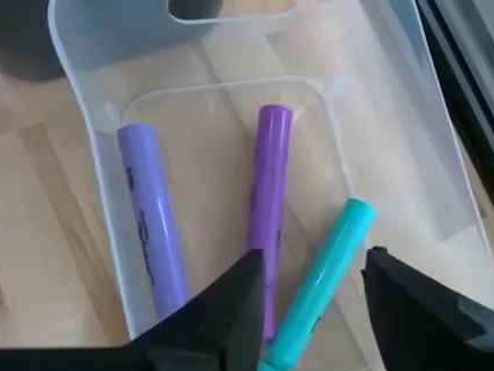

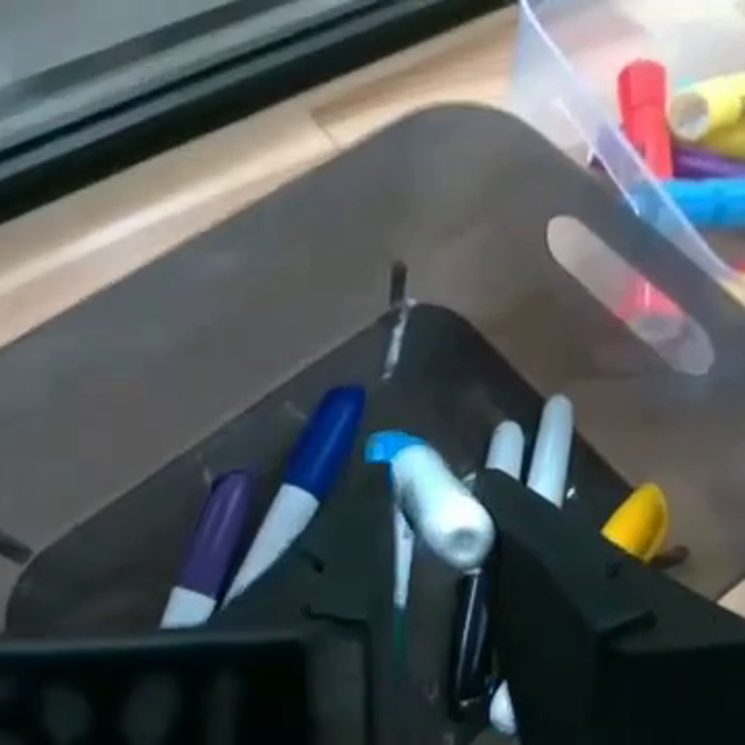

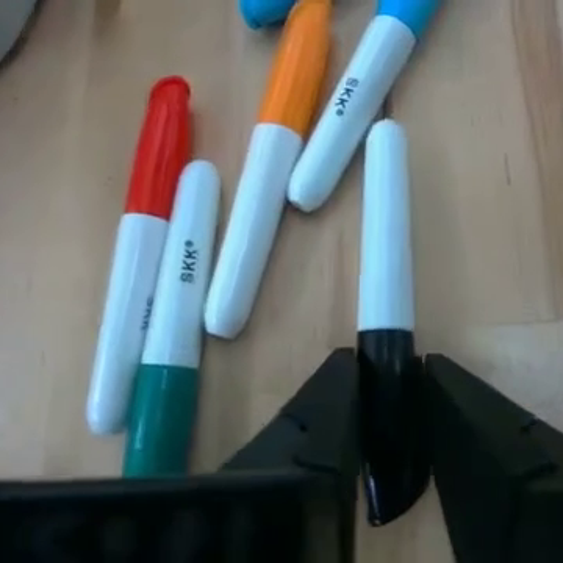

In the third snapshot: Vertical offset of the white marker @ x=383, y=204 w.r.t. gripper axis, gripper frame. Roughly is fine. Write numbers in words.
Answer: Up by four centimetres.
